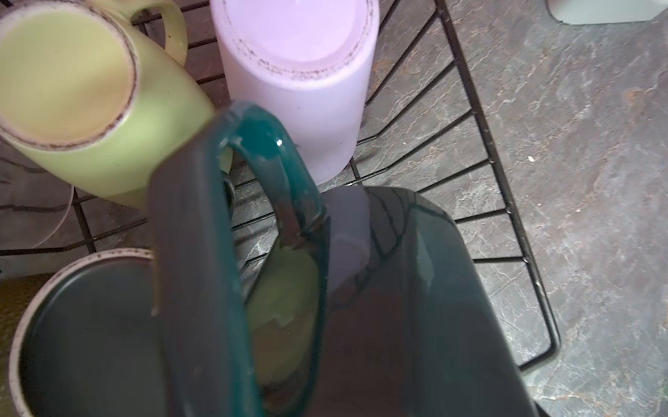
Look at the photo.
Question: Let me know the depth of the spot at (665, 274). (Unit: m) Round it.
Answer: 0.29 metres

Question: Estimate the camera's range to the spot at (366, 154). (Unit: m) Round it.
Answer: 0.28 metres

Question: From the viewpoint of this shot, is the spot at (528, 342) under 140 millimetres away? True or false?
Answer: False

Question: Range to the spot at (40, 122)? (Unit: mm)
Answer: 134 millimetres

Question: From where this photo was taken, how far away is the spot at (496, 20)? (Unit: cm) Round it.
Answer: 30 centimetres

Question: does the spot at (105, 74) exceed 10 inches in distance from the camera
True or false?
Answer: False

